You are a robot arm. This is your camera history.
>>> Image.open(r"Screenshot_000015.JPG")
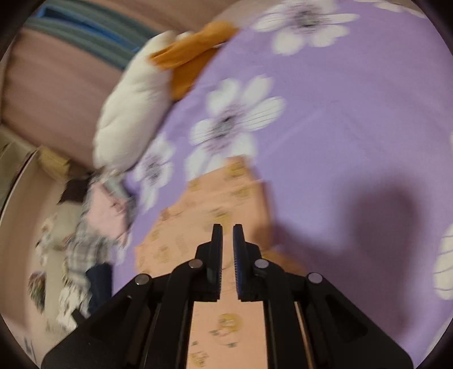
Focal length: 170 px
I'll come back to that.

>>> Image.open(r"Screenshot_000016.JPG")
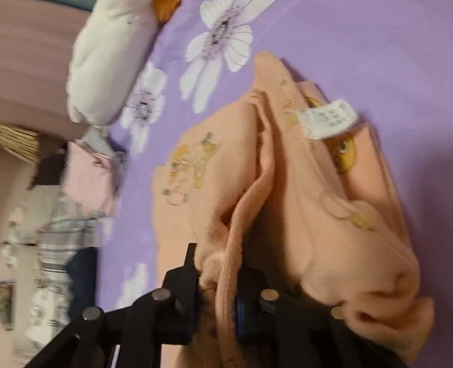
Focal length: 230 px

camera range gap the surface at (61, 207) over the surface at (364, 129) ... 94.5 centimeters
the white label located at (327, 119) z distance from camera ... 10.5 centimeters
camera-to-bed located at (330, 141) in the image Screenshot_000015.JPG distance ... 15.2 centimeters
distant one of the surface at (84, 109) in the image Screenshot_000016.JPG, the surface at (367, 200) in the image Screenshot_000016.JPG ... the surface at (84, 109) in the image Screenshot_000016.JPG
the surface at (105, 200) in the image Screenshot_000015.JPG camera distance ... 55.0 centimeters
